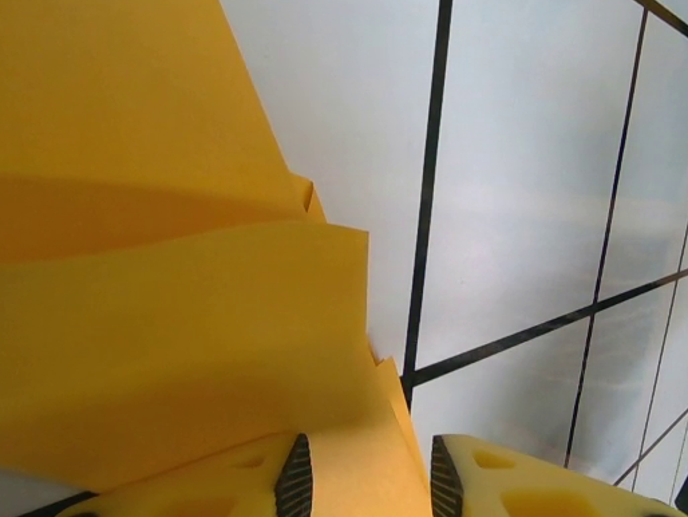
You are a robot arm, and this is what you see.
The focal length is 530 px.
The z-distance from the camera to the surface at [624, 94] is 16 centimetres.
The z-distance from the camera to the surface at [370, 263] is 10 centimetres.
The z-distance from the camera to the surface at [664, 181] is 21 centimetres.
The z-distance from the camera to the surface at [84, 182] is 6 centimetres.
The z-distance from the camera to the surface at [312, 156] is 9 centimetres.
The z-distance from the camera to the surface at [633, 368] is 23 centimetres.
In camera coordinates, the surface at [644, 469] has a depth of 28 centimetres.
